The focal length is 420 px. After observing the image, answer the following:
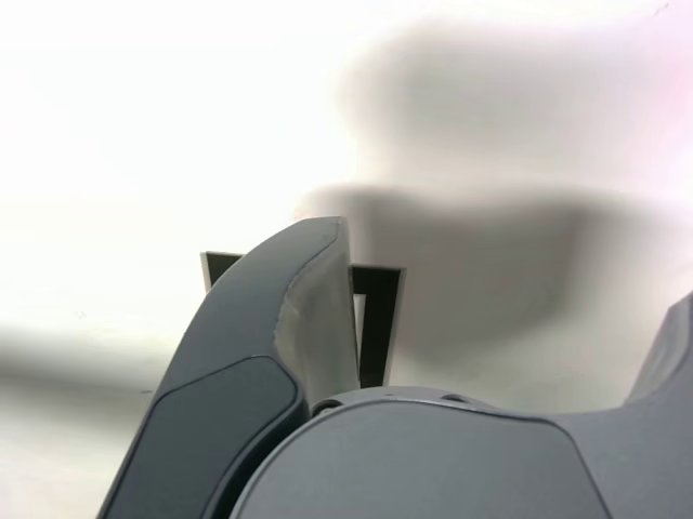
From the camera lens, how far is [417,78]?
0.156 metres

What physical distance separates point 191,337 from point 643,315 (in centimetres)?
21.6

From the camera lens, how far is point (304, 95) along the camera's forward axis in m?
0.163

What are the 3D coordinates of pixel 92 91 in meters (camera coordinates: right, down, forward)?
(-0.101, -0.068, 0.169)

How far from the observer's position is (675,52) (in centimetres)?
14.4

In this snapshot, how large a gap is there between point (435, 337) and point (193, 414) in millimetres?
173

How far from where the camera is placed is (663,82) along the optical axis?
15.0 centimetres

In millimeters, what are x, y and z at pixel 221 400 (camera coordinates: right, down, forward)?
(-20, 23, 68)

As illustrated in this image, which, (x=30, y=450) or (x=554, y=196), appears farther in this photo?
(x=30, y=450)

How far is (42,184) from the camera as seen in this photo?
0.635ft

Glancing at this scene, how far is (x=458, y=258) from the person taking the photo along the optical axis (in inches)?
7.74

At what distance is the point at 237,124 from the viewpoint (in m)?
0.171

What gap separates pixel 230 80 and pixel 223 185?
45 millimetres

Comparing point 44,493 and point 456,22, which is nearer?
point 456,22

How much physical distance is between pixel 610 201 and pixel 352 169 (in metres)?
0.109

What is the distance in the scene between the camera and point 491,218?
0.184 meters

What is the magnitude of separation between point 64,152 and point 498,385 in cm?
24.8

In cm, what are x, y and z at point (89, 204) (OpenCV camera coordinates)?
(-11.9, -2.6, 19.7)

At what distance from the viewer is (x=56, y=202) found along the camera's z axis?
7.79 inches

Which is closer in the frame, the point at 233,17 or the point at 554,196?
the point at 233,17

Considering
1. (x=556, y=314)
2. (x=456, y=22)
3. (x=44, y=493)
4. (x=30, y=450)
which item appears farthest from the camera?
(x=44, y=493)

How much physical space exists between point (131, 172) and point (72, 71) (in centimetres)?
4.3

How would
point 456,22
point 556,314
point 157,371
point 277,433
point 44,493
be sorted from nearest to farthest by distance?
point 277,433 → point 456,22 → point 556,314 → point 157,371 → point 44,493
